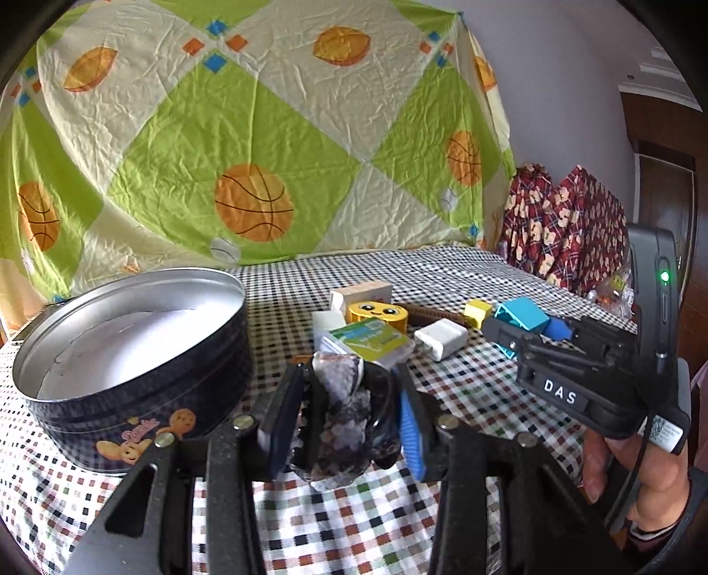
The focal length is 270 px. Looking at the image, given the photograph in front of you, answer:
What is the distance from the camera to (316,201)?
522 mm

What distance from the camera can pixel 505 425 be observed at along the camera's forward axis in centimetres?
16.5

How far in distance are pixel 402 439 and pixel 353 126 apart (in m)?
0.58

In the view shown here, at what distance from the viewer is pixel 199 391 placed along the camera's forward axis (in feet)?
0.48

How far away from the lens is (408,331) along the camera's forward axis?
0.30m

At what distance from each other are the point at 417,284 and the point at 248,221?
1.099 feet

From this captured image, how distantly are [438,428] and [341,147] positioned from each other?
55.3 cm

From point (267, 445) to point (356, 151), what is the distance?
57.1 cm

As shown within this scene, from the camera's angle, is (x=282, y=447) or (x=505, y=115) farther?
(x=505, y=115)

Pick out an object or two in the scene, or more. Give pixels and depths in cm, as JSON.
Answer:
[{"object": "cookie tin", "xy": [133, 367], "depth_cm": 20.7}]

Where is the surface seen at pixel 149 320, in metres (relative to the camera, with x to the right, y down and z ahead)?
(-0.266, 0.024, 0.297)

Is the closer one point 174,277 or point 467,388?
point 467,388

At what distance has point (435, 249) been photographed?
0.64 metres

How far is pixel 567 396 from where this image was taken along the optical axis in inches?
3.75

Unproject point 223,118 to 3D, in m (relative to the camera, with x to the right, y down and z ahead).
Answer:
(-0.225, -0.339, 0.376)

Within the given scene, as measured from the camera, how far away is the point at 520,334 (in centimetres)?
15.4

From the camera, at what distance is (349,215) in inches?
22.18

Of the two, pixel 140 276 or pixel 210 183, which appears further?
pixel 210 183
